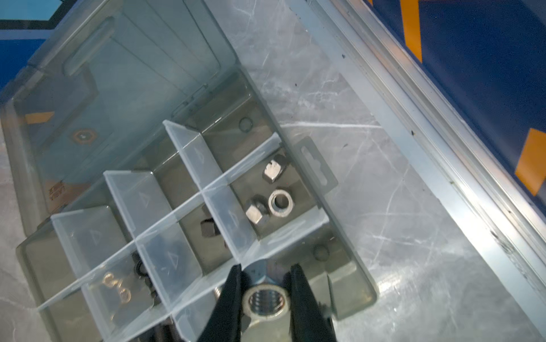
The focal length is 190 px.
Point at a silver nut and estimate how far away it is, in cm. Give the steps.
Position in the image: (256, 211)
Edges: (249, 219), (264, 204)
Apparent span = sqrt((264 - 249)^2 + (219 - 204)^2) = 21 px
True span ≈ 2.1 cm
Depth = focal length * true span / apparent span = 190 * 2.1 / 21 = 19.0 cm
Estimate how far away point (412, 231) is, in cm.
17.4
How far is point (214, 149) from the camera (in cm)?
20.9
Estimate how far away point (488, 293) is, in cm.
16.3
